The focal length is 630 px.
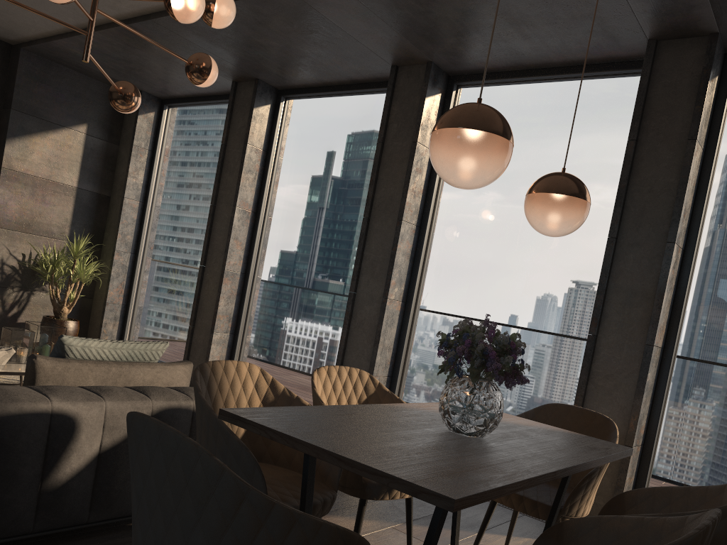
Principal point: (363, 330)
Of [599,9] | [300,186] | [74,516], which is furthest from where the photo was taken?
[300,186]

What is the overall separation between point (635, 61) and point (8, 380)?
5.11 meters

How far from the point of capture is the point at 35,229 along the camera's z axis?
21.9 feet

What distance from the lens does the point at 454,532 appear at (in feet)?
8.61

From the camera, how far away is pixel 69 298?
6.67m

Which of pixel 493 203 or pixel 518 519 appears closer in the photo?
pixel 518 519

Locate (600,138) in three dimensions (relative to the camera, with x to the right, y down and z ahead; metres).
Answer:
(1.58, -1.28, 4.18)

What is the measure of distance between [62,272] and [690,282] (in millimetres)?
6101

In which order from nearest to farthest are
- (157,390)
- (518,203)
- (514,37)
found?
(157,390), (514,37), (518,203)

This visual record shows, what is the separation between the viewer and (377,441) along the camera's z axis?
5.66 ft

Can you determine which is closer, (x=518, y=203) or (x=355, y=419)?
(x=355, y=419)

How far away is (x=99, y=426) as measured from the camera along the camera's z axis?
2.43 m

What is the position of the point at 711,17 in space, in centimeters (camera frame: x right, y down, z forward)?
(188, -170, 340)

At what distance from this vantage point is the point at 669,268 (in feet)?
11.8

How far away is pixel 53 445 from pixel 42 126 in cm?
543

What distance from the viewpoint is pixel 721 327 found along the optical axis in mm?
3676

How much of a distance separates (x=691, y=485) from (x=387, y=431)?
2.67m

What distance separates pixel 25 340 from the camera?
4.15 m

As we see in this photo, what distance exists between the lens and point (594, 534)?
66.8 inches

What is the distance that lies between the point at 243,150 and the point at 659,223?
12.3 ft

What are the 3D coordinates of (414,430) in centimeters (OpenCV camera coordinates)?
(16, 32, 199)

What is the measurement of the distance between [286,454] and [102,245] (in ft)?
19.0

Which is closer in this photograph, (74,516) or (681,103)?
(74,516)
